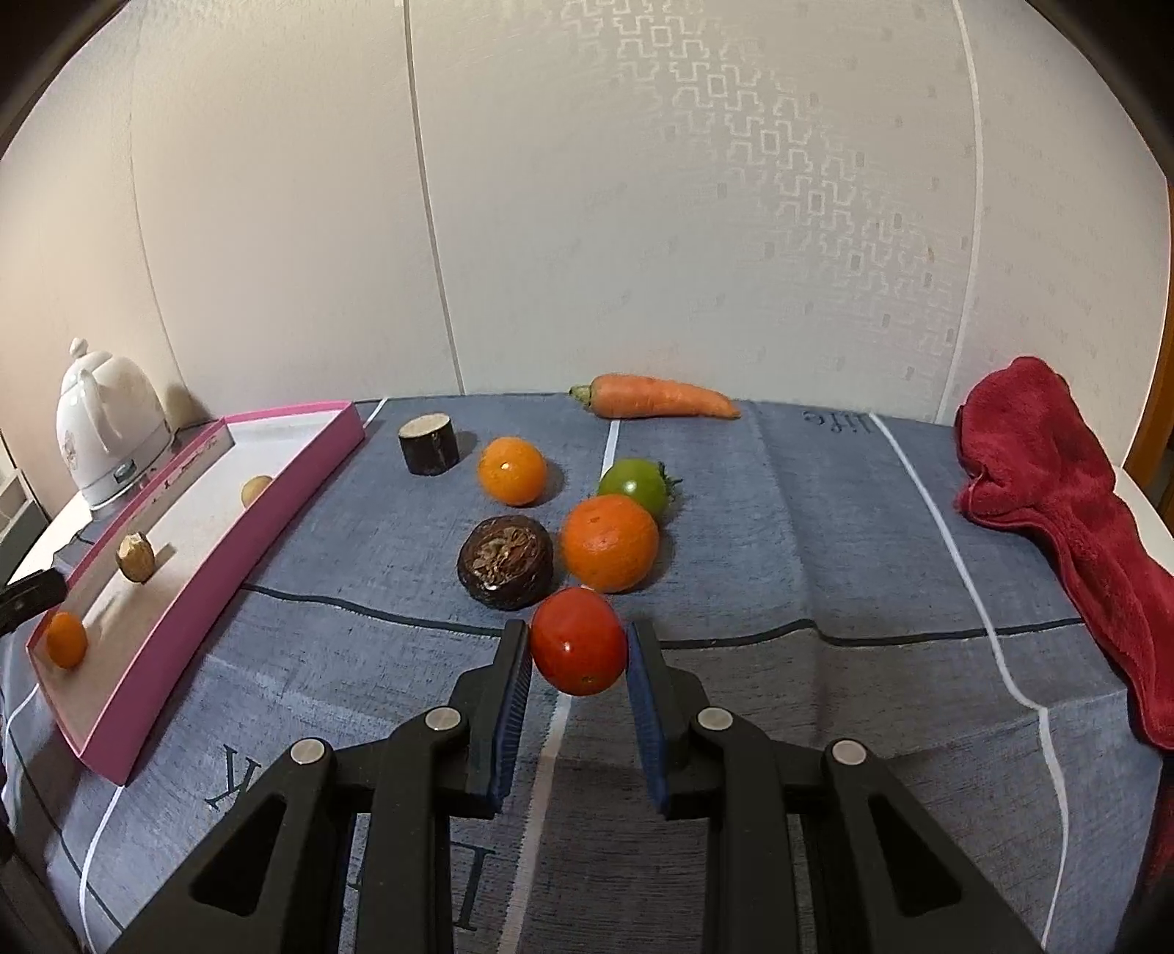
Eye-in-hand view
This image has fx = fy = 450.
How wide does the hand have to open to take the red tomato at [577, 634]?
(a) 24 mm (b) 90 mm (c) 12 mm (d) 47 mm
(a)
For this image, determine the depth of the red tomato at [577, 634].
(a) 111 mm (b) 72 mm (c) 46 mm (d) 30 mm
(a)
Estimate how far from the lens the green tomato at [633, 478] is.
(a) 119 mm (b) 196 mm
(b)
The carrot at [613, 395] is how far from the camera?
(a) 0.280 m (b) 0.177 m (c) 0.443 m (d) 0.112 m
(a)
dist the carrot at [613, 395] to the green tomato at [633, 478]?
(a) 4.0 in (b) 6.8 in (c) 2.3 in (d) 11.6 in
(a)
